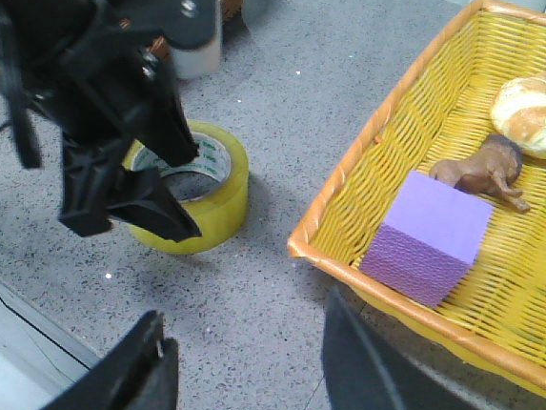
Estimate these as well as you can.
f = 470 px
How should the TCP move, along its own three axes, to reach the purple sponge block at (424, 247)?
11.5 cm to the right / 5.6 cm down / 17.8 cm forward.
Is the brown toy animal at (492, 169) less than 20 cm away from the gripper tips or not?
No.
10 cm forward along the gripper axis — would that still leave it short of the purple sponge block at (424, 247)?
Yes.
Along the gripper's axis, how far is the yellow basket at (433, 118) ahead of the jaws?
35.5 cm.
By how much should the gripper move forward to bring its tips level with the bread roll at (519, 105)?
33.2 cm.
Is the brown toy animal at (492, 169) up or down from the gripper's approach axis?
Down.
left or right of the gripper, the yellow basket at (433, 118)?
Right.
